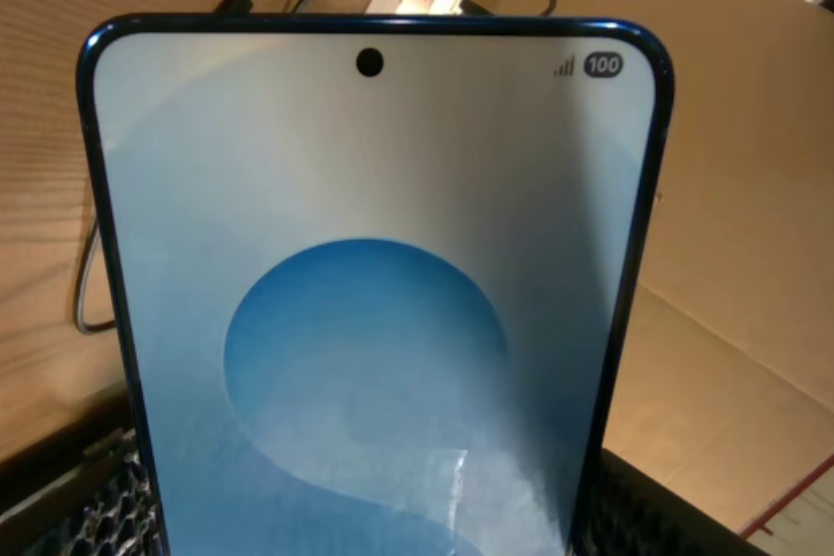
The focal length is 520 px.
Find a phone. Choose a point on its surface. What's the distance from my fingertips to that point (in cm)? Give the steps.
Where the fingertips would meet: pixel (363, 474), depth ≈ 9.5 cm
Phone: pixel (373, 175), depth ≈ 7.1 cm
Forward = object depth - fingertip depth = 7.1 - 9.5 = -2.4 cm
Right of the fingertips ≈ 0.2 cm
Down from the fingertips ≈ -4.9 cm
Distance = √(forward² + right² + down²) = √((-2.4)² + 0.2² + (-4.9)²) = 5.5 cm
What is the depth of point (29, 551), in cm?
6.1
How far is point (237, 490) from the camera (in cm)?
8.9
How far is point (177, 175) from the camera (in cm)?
7.1
